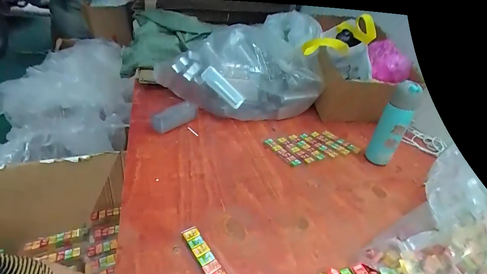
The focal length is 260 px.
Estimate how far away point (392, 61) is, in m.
0.819
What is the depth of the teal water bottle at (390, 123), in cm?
64.2
